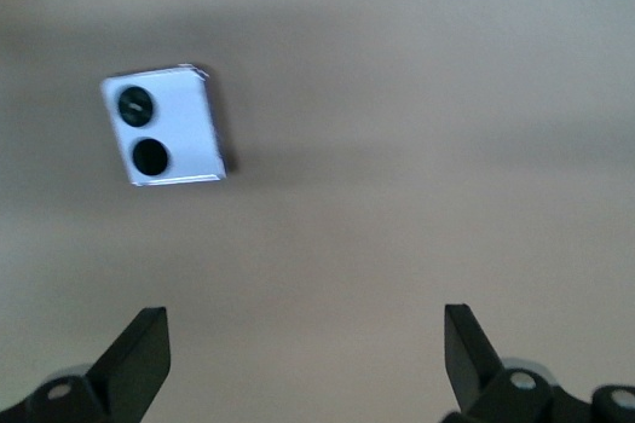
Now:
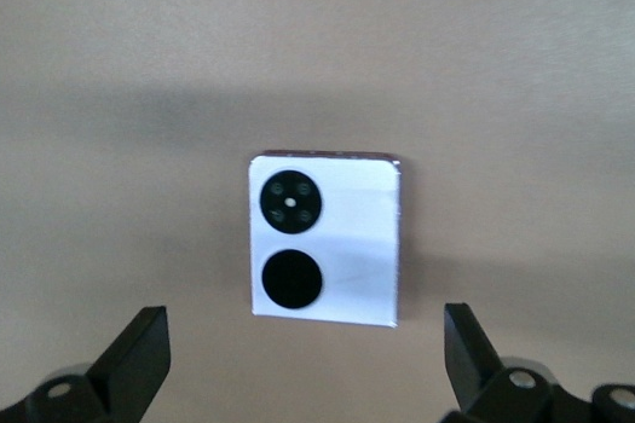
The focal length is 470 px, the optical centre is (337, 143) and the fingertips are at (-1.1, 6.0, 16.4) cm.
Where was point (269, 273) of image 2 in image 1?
[136, 156]
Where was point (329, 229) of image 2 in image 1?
[165, 121]
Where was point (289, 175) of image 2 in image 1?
[131, 89]
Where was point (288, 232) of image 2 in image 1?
[140, 127]
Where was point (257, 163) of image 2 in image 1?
[104, 84]
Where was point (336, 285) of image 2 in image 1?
[179, 156]
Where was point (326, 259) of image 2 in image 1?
[168, 141]
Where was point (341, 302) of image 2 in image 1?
[185, 166]
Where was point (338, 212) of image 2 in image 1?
[167, 108]
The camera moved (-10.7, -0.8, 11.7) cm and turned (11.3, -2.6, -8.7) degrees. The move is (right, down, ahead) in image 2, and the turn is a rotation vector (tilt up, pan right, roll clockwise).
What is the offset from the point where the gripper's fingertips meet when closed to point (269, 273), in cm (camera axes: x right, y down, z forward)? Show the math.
Match in image 1: (136, 156)
Lens distortion: small
With the camera's turn undone = (136, 156) rotated by (-11.3, 2.6, 8.7) degrees = (151, 220)
Shift in x = 151 - 269 = -118 px
Pixels from centre = 151 - 337 = -186 px
Depth = (focal length × move right - pixels from centre × move ahead) / shift = (470 × (-10.7) - (-186) × 11.7) / (-118) = (-5029 - (-2176.2)) / (-118) = -2852.8 / (-118) = 24.2 cm
Right of the camera = (x - centre x) × depth / focal length = (269 - 337) × 24.2 / 470 = -3.5 cm
Down from the camera = (y - centre y) × depth / focal length = (273 - 143) × 24.2 / 470 = 6.7 cm
From the fingertips = (right, down, depth) - fingertips = (-3.5, 6.7, 24.2) - (-1.1, 6.0, 16.4) = (-2.4, 0.7, 7.8) cm
Between the fingers? no
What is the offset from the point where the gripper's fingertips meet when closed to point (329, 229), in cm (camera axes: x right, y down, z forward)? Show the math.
Match in image 1: (165, 121)
Lens distortion: small
With the camera's turn undone = (165, 121) rotated by (-11.3, 2.6, 8.7) degrees = (186, 189)
Shift in x = 186 - 329 = -143 px
Pixels from centre = 186 - 337 = -151 px
Depth = (focal length × move right - pixels from centre × move ahead) / shift = (470 × (-10.7) - (-151) × 11.7) / (-143) = (-5029 - (-1766.7)) / (-143) = -3262.3 / (-143) = 22.8 cm
Right of the camera = (x - centre x) × depth / focal length = (329 - 337) × 22.8 / 470 = -0.4 cm
Down from the camera = (y - centre y) × depth / focal length = (229 - 143) × 22.8 / 470 = 4.2 cm
From the fingertips = (right, down, depth) - fingertips = (-0.4, 4.2, 22.8) - (-1.1, 6.0, 16.4) = (0.7, -1.8, 6.4) cm
Between the fingers? no
